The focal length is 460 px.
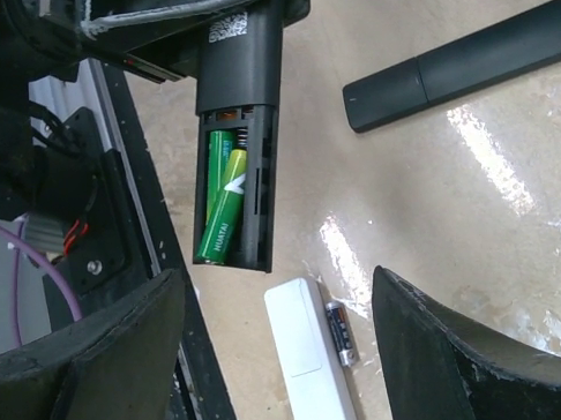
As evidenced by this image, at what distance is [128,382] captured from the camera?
9.3 centimetres

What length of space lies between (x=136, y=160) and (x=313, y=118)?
194 millimetres

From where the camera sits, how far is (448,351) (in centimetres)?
8.0

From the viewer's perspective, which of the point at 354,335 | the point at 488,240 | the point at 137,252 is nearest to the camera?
the point at 488,240

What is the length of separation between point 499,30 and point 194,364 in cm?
32.4

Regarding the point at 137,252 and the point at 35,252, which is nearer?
the point at 35,252

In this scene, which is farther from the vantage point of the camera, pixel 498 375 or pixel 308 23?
pixel 308 23

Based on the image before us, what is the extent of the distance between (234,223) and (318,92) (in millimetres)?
222

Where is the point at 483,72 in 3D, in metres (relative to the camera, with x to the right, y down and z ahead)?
(0.129, -0.088, 0.290)

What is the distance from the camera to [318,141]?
1.152 feet

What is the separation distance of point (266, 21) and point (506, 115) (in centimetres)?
19.2

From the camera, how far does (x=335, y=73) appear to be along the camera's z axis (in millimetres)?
358

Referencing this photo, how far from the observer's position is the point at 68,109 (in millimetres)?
518

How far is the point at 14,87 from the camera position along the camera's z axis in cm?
28.6

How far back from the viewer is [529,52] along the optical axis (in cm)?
27.9

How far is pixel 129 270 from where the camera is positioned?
1.345 feet

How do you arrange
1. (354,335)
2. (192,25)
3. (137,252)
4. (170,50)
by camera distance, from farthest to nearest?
(137,252)
(354,335)
(170,50)
(192,25)

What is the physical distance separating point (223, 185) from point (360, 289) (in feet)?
0.556

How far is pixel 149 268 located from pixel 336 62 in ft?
0.785

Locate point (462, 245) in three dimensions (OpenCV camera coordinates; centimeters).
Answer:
(11.3, 2.2, 28.2)

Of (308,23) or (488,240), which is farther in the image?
(308,23)

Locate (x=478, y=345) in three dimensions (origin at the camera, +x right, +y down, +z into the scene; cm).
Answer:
(3.6, 2.5, 8.1)

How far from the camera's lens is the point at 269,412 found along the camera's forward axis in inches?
12.48
